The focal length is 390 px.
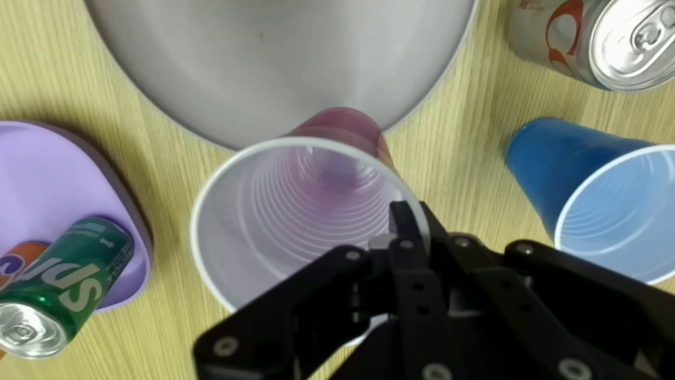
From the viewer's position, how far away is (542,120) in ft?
0.984

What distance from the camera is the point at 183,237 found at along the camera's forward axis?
1.194 feet

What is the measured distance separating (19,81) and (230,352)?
0.334 meters

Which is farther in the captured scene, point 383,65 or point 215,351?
point 383,65

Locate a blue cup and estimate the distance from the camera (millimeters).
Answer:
(570,174), 223 millimeters

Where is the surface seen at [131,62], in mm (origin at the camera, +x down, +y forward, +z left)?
(-94, 283, 153)

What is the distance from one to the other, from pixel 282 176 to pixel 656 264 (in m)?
0.234

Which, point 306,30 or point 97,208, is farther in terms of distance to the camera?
point 97,208

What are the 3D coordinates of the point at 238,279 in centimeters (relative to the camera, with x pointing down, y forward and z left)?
(3.9, 16.8, 4.4)

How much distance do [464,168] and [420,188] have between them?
0.040 metres

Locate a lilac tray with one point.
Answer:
(47,174)

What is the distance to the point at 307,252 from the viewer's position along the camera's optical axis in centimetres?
20.2

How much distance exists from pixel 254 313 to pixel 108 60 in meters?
0.281

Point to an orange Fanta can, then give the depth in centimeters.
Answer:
(23, 255), 33.2 centimeters

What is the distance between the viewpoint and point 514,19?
270 mm

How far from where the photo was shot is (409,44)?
0.279 m

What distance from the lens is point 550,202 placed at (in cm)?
22.9

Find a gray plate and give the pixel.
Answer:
(275, 57)

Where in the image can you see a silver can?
(590, 42)

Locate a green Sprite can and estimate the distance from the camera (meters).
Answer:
(73, 275), 0.284 meters

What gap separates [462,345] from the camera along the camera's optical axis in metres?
0.088

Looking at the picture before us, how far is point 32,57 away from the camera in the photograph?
291mm

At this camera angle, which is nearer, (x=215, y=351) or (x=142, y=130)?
(x=215, y=351)
